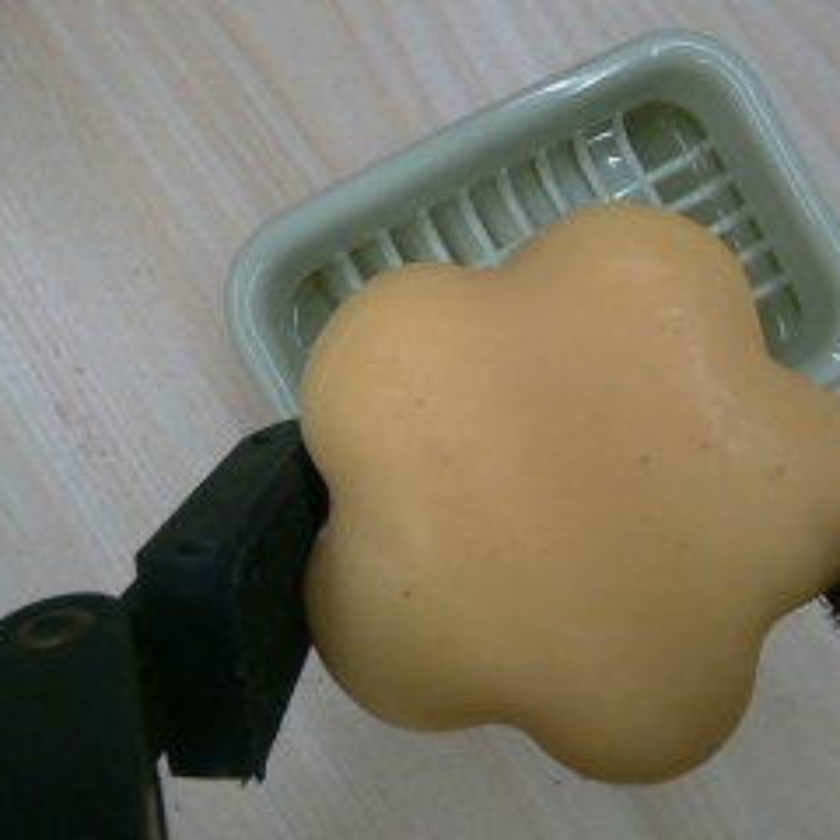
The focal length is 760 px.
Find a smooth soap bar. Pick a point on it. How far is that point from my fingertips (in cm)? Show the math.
Where the fingertips would meet: at (566, 463), depth ≈ 11.2 cm
Smooth soap bar: at (596, 477), depth ≈ 7.4 cm
Forward = object depth − fingertip depth = 7.4 − 11.2 = -3.8 cm
Right of the fingertips ≈ 0.0 cm
Down from the fingertips ≈ -0.1 cm
Straight-line distance = √(forward² + right² + down²) = √((-3.8)² + 0.0² + (-0.1)²) = 3.8 cm
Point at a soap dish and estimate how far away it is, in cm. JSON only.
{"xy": [649, 131], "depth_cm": 17.5}
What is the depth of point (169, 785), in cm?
17.0
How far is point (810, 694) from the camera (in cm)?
18.7
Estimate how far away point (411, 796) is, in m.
0.18
